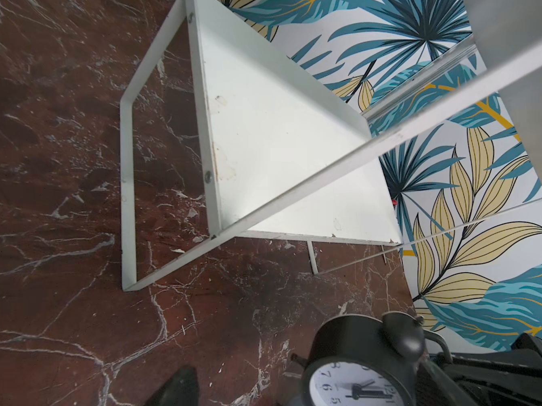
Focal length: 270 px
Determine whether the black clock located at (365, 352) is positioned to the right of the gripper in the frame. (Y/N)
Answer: Y
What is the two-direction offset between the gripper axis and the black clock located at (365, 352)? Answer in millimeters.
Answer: right by 41 mm / down by 73 mm
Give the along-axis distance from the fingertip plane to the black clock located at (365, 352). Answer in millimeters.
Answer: about 67 mm
